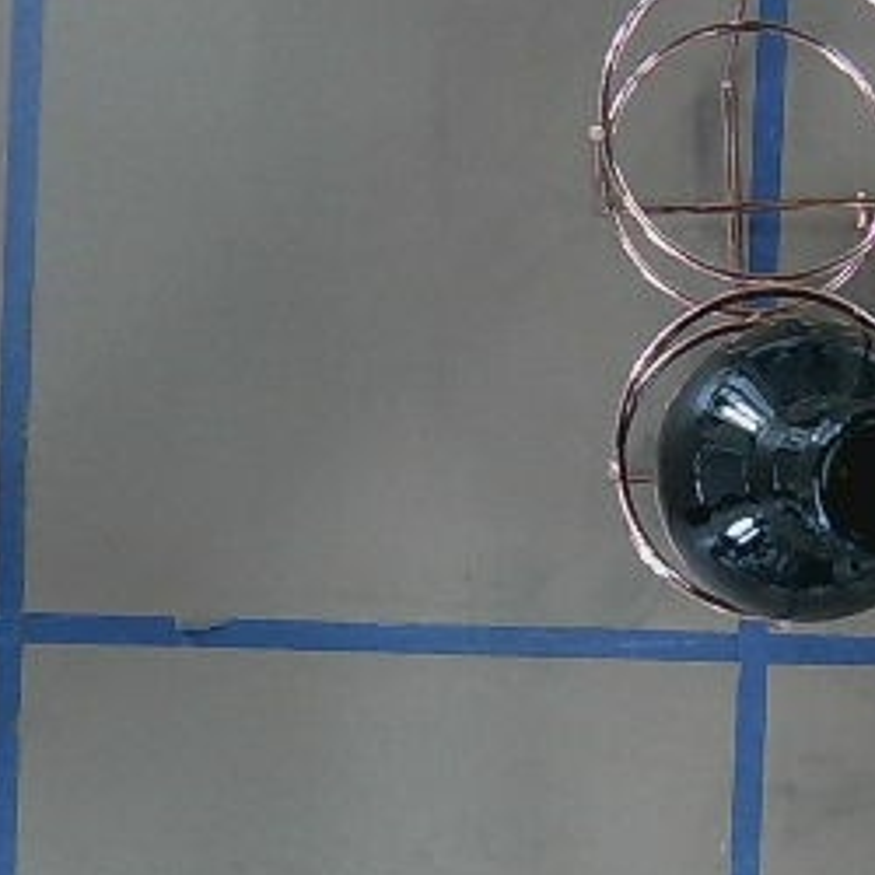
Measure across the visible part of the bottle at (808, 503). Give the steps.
True size ≈ 7.0 cm
Opposite edges: (808, 320), (808, 617)
Size in the image = 617 − 320 = 297 px
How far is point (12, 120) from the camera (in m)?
0.524
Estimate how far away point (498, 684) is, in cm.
53.3
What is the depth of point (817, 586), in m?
0.370
